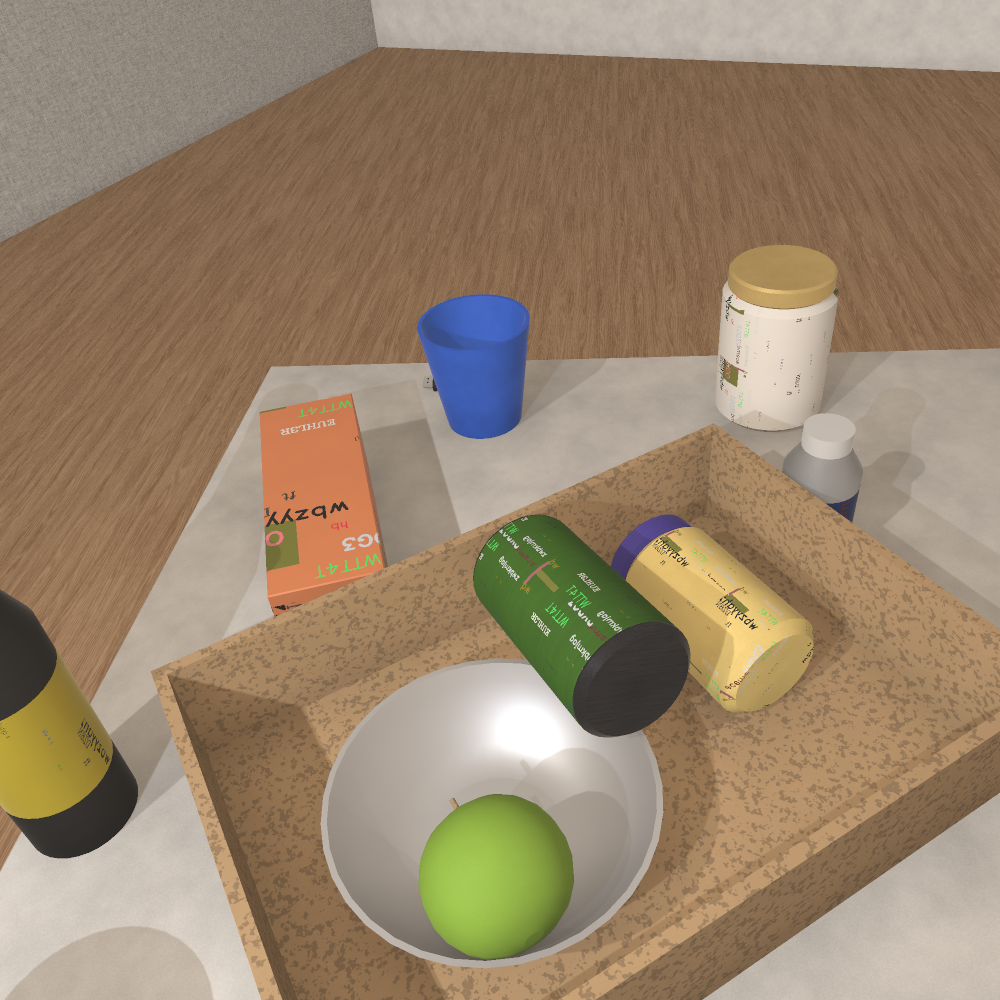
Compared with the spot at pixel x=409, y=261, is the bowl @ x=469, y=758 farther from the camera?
no
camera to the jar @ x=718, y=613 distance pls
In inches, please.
19.5 inches
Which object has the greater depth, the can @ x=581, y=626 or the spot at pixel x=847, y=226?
the spot at pixel x=847, y=226
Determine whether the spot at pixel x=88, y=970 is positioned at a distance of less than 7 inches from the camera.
no
